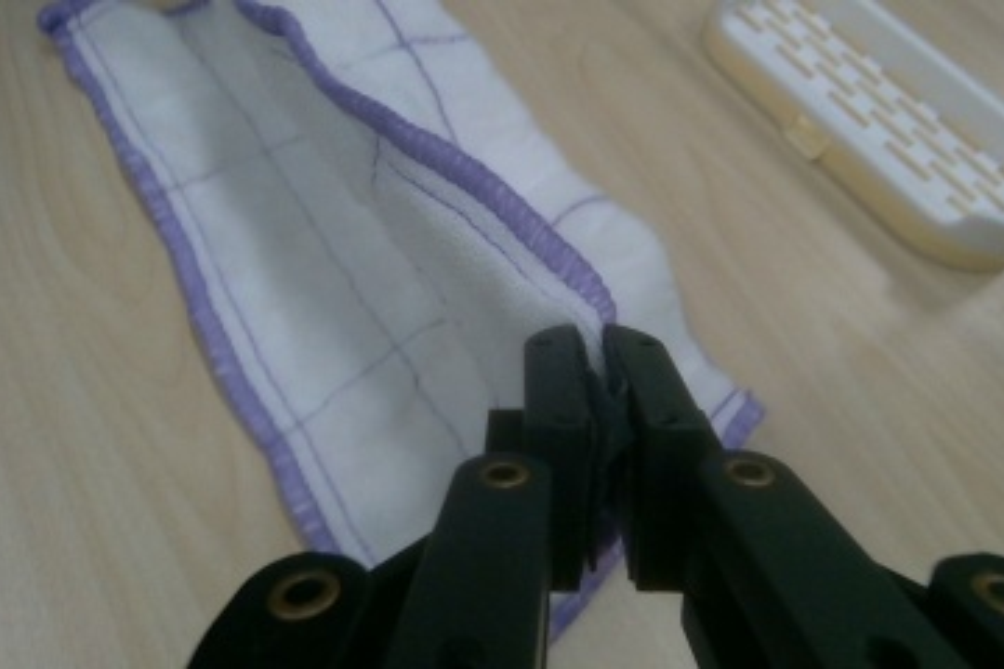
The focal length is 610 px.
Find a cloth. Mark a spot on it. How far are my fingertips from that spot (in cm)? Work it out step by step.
Where the fingertips would meet: at (579, 369), depth ≈ 11.2 cm
Cloth: at (308, 165), depth ≈ 20.0 cm
Forward = object depth - fingertip depth = 20.0 - 11.2 = 8.8 cm
Right of the fingertips ≈ -8.3 cm
Down from the fingertips ≈ -6.2 cm
Straight-line distance = √(forward² + right² + down²) = √(8.8² + (-8.3)² + (-6.2)²) = 13.6 cm
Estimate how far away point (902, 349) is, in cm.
20.4
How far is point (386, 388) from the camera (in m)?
0.168
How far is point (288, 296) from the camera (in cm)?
17.9
